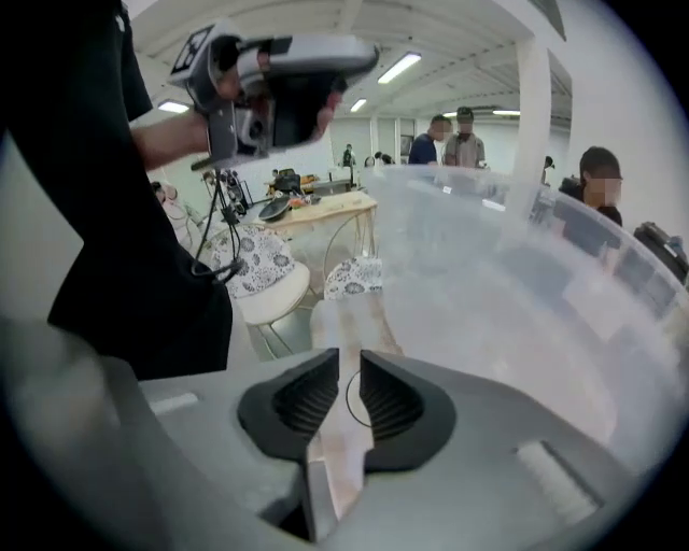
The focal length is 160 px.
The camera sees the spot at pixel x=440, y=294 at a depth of 38.8 cm.
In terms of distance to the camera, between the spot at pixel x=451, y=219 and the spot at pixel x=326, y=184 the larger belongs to the spot at pixel x=326, y=184.
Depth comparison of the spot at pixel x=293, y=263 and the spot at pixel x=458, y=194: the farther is the spot at pixel x=293, y=263.
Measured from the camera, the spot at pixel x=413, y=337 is 31.1 cm away.
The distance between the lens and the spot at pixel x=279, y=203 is 158.6 cm.
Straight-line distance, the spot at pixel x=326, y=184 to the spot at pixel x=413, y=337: 337.8 cm.
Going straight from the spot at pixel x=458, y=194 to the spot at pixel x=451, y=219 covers 5.3 cm.
